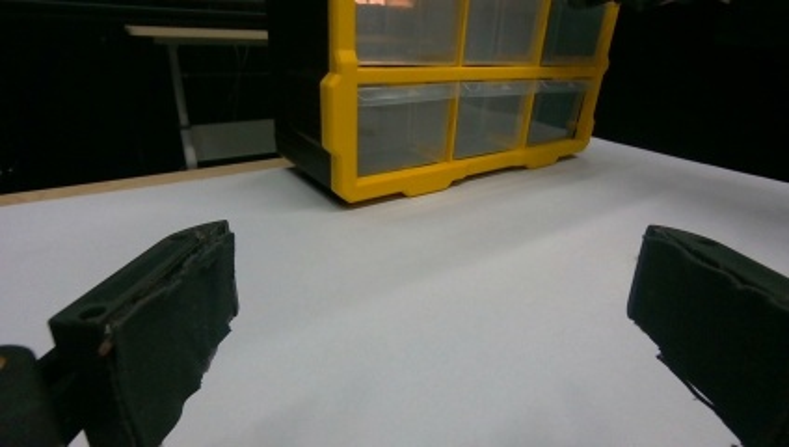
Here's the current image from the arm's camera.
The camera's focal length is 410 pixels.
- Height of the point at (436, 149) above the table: 0.040 m.
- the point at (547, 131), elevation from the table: 0.041 m.
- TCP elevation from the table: 0.095 m.
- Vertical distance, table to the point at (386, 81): 0.109 m.
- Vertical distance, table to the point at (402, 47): 0.135 m.
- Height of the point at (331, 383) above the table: 0.000 m.
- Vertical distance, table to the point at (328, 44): 0.136 m.
